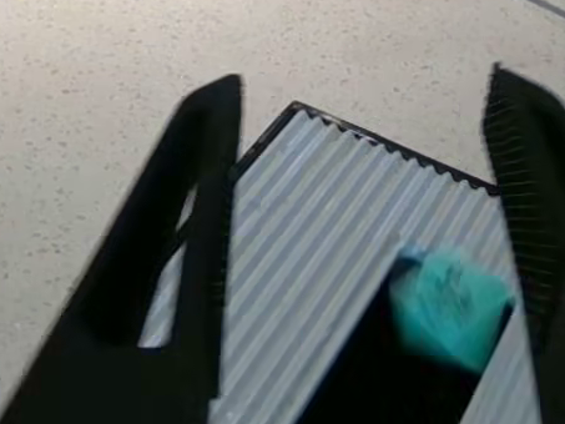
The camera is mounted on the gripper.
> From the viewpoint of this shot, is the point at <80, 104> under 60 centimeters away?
yes
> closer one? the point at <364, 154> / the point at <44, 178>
the point at <364, 154>
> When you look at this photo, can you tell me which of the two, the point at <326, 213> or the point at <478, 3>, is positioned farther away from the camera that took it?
the point at <478, 3>
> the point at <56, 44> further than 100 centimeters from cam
no
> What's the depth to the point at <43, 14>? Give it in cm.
49.0 centimeters
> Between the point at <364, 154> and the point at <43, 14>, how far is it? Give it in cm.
34.2 centimeters
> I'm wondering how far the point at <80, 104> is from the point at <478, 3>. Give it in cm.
25.3 centimeters
